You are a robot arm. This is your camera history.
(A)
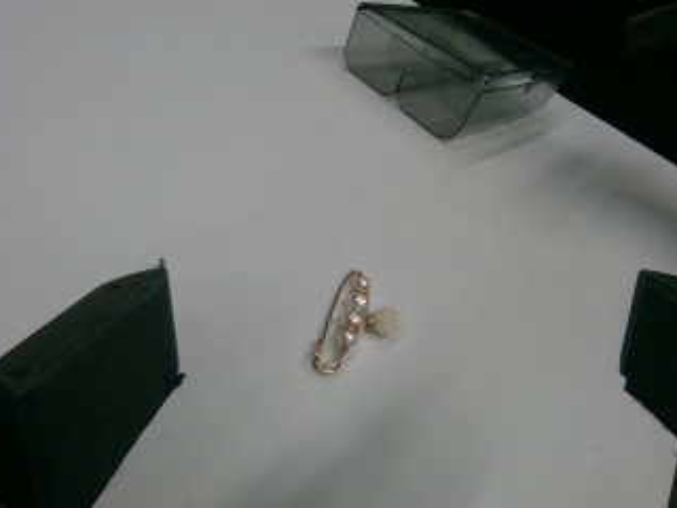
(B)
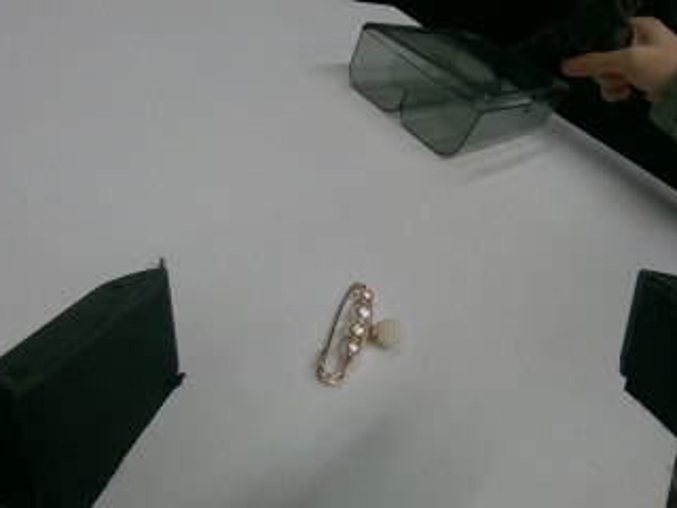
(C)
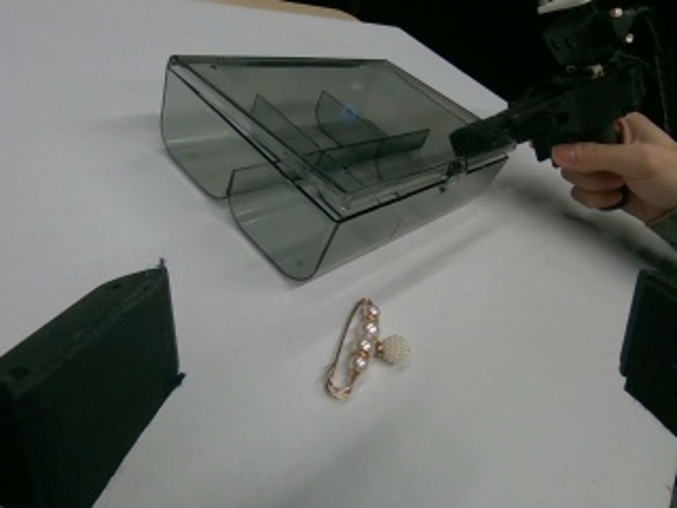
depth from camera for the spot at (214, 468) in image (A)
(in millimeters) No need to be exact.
139 mm
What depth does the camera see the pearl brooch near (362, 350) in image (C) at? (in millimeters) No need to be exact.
193 mm
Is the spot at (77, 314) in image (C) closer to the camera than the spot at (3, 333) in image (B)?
yes
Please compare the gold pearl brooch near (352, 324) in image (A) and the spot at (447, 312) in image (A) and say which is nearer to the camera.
the gold pearl brooch near (352, 324) in image (A)
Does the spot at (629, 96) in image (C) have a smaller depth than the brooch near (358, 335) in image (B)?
no
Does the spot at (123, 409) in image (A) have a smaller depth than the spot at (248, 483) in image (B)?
yes
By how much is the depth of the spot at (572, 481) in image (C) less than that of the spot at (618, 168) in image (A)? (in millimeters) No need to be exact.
237 mm
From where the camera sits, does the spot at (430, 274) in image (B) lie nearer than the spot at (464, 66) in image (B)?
yes
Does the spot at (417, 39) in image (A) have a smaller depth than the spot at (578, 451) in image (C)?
no
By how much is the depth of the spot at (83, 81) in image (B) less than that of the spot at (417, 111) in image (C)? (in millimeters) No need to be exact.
69 mm
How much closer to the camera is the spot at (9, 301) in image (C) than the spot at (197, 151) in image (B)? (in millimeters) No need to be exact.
91 mm
